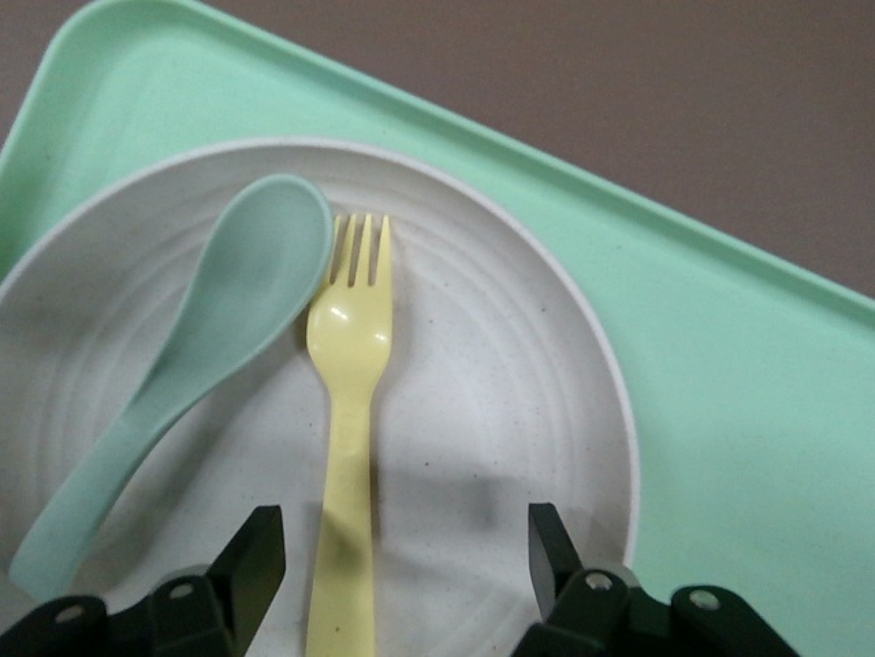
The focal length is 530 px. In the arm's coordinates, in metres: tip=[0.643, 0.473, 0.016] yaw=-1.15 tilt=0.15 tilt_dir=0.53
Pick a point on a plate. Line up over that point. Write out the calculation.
Plate: at (520, 412)
Where the gripper would land: (407, 515)
Offset right in the image ≈ 0.037 m
Offset up in the image ≈ 0.033 m
Image right, in the arm's axes = (cos(yaw), sin(yaw)) = (cos(-1.15), sin(-1.15)) = (0.408, -0.913)
Image up, in the arm's axes = (-sin(yaw), cos(yaw)) = (0.913, 0.408)
Move = offset right · image right + offset up · image up = 0.037 · (0.408, -0.913) + 0.033 · (0.913, 0.408) = (0.045, -0.020) m
Target = tip + move = (0.643, 0.473) + (0.045, -0.020) = (0.688, 0.453) m
Length of the move = √(0.045² + (-0.020)²) = 0.049 m
Lined up to begin with (within 0.02 m)? 0.049 ≥ 0.02, so no
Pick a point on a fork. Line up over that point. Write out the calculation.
Fork: at (349, 453)
Where the gripper would land: (407, 515)
Offset right in the image ≈ -0.018 m
Offset up in the image ≈ 0.022 m
Image right, in the arm's axes = (cos(yaw), sin(yaw)) = (cos(-1.15), sin(-1.15)) = (0.408, -0.913)
Image up, in the arm's axes = (-sin(yaw), cos(yaw)) = (0.913, 0.408)
Move = offset right · image right + offset up · image up = -0.018 · (0.408, -0.913) + 0.022 · (0.913, 0.408) = (0.013, 0.025) m
Target = tip + move = (0.643, 0.473) + (0.013, 0.025) = (0.656, 0.498) m
Length of the move = √(0.013² + 0.025²) = 0.028 m
Lined up to begin with (within 0.02 m)? 0.028 ≥ 0.02, so no
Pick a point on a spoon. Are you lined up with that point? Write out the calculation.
Spoon: at (193, 371)
Where the gripper would land: (407, 515)
Offset right in the image ≈ -0.059 m
Offset up in the image ≈ 0.048 m
Image right, in the arm's axes = (cos(yaw), sin(yaw)) = (cos(-1.15), sin(-1.15)) = (0.408, -0.913)
Image up, in the arm's axes = (-sin(yaw), cos(yaw)) = (0.913, 0.408)
Move = offset right · image right + offset up · image up = -0.059 · (0.408, -0.913) + 0.048 · (0.913, 0.408) = (0.020, 0.073) m
Target = tip + move = (0.643, 0.473) + (0.020, 0.073) = (0.663, 0.546) m
Length of the move = √(0.020² + 0.073²) = 0.076 m
Lined up (within 0.02 m)? 0.076 ≥ 0.02, so no
